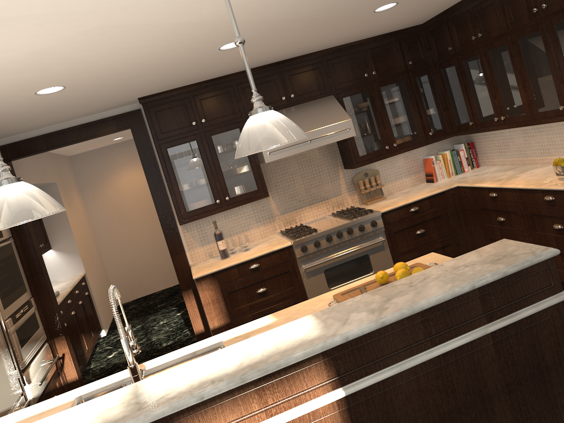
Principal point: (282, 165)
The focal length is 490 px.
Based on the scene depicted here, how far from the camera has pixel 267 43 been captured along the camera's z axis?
383cm

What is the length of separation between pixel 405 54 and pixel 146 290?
18.8ft

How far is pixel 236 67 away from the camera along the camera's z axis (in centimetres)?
445

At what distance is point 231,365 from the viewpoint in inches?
69.9

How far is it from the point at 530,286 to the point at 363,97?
3302 millimetres

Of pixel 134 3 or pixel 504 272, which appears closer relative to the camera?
pixel 504 272

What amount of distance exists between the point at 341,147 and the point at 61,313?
3341 mm

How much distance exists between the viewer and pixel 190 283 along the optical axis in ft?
16.0

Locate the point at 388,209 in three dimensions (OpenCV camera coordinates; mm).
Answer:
(1027, 426, 4711)

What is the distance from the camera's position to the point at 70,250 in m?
6.49

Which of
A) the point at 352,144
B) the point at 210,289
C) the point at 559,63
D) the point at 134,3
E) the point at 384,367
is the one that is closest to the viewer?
the point at 384,367

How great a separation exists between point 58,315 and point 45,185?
91.7 inches

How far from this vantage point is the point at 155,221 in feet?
27.0

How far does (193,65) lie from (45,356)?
2.81m

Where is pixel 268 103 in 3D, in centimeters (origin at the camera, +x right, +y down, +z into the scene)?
(-13, -61, 480)

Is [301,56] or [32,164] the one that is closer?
[301,56]

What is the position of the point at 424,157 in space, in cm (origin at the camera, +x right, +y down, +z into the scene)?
(160, -9, 548)

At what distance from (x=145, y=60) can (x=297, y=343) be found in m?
2.18

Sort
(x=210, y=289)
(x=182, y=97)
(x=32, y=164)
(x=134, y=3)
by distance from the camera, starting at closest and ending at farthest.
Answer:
(x=134, y=3)
(x=210, y=289)
(x=182, y=97)
(x=32, y=164)

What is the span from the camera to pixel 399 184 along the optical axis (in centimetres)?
542

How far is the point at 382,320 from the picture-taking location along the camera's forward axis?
1785 mm

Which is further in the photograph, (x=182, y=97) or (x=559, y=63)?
(x=182, y=97)

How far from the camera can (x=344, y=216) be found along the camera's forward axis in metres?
4.83
